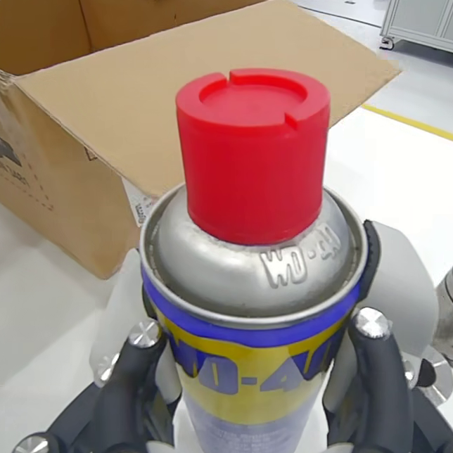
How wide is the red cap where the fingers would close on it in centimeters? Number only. 3.0
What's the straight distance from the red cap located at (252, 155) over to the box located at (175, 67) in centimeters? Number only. 15.1
